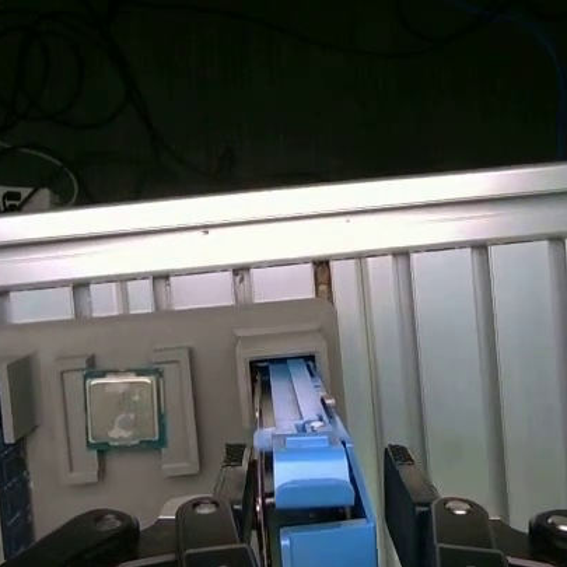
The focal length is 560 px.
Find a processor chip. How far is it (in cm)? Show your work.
Pixel: (123, 399)
Edges: (87, 409), (163, 407)
Apparent size = √((163 − 87)² + (409 − 407)²) = 76 px
True size ≈ 3.5 cm
Distance from the camera = focal length × true size / apparent size = 560 × 3.5 / 76 = 25.8 cm
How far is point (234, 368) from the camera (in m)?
0.267
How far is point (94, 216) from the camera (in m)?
0.271
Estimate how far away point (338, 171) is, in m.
1.106
